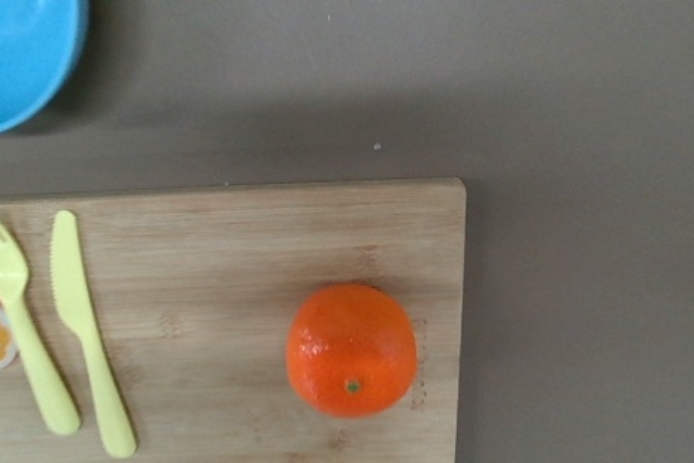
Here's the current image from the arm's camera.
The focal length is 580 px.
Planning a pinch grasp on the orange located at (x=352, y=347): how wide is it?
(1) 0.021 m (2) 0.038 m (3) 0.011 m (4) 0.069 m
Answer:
4
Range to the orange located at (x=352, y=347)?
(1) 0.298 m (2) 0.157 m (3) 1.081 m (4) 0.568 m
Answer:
1
